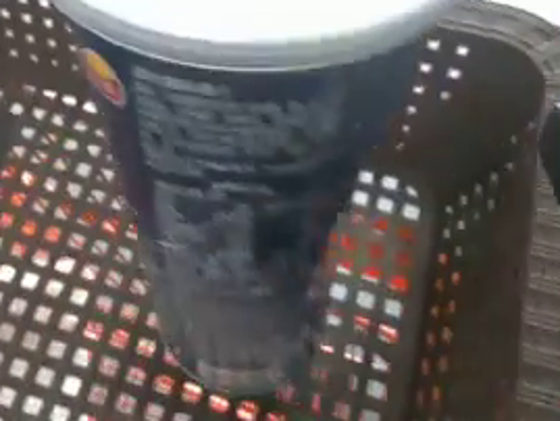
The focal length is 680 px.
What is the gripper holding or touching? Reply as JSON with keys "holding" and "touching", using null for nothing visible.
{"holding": null, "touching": null}
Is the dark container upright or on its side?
It is standing upright.
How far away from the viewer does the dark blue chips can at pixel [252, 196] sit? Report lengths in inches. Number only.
4.5
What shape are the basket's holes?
The holes are small and roughly square.
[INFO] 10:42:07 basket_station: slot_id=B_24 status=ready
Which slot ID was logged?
B_24
